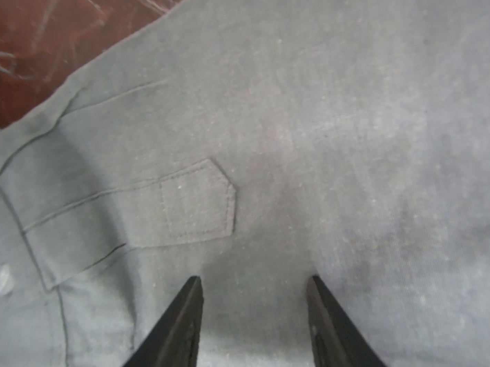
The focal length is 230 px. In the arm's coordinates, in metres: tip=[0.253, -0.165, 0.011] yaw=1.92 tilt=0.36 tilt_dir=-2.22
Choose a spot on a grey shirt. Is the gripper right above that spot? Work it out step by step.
Grey shirt: at (340, 123)
Going straight down, the gripper lands at: (253, 293)
Error right in the image ≈ 0.031 m
Error up in the image ≈ 0.064 m
Image right, in the arm's axes = (cos(yaw), sin(yaw)) = (cos(1.92), sin(1.92)) = (-0.342, 0.940)
Image up, in the arm's axes = (-sin(yaw), cos(yaw)) = (-0.940, -0.342)
Move = error right × image right + error up × image up = 0.031 × (-0.342, 0.940) + 0.064 × (-0.940, -0.342) = (-0.071, 0.007) m
New position = tip + move = (0.253, -0.165) + (-0.071, 0.007) = (0.182, -0.158) m
Length of the move = √((-0.071)² + 0.007²) = 0.071 m
Lined up (within 0.02 m)? 0.071 ≥ 0.02, so no
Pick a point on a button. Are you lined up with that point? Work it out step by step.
Button: at (2, 277)
Going straight down, the gripper lands at: (253, 293)
Error right in the image ≈ -0.127 m
Error up in the image ≈ -0.008 m, after correcting for the viewing angle (in raw pixels, the point is above the landing spot)
Image right, in the arm's axes = (cos(yaw), sin(yaw)) = (cos(1.92), sin(1.92)) = (-0.342, 0.940)
Image up, in the arm's axes = (-sin(yaw), cos(yaw)) = (-0.940, -0.342)
Move = error right × image right + error up × image up = -0.127 × (-0.342, 0.940) + (-0.008) × (-0.940, -0.342) = (0.051, -0.117) m
New position = tip + move = (0.253, -0.165) + (0.051, -0.117) = (0.304, -0.282) m
Length of the move = √(0.051² + (-0.117)²) = 0.128 m
Lined up (within 0.02 m)? 0.128 ≥ 0.02, so no
